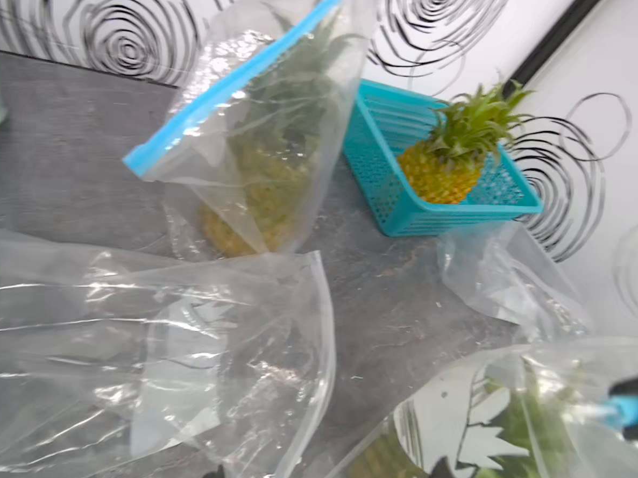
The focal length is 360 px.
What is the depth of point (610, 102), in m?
0.69
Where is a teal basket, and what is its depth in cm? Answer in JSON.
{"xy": [391, 119], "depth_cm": 67.0}
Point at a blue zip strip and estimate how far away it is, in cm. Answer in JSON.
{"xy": [143, 156], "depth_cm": 20.6}
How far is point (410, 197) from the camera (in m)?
0.49
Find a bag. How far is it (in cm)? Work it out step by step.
Location: (248, 143)
Edges: (205, 44), (345, 132)
Apparent size = sqrt((345 - 205)^2 + (132 - 44)^2) = 165 px
Real size ≈ 12.9 cm
Distance from the camera = focal length * real size / apparent size = 360 * 12.9 / 165 = 28.1 cm
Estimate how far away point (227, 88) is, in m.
0.22
